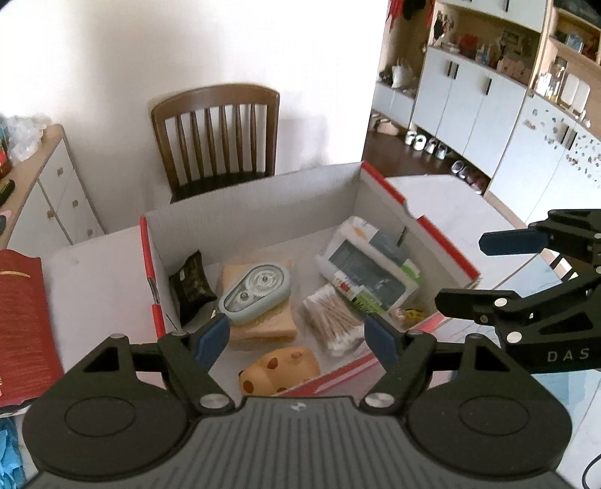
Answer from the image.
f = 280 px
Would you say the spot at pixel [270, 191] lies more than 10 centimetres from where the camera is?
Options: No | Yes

Yes

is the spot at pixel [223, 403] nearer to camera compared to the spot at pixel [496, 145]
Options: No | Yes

Yes

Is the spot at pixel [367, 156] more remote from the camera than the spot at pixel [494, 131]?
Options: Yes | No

Yes

